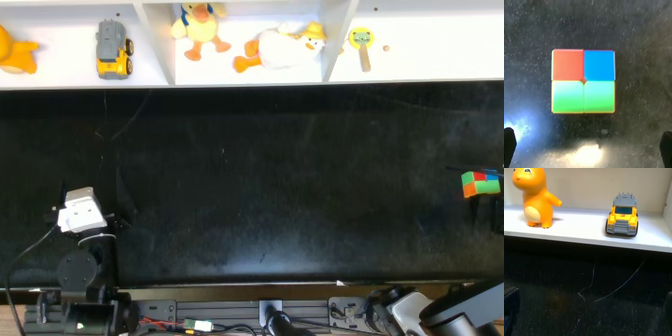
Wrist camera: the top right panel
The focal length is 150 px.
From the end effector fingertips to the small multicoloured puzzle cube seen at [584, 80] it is 40 mm.
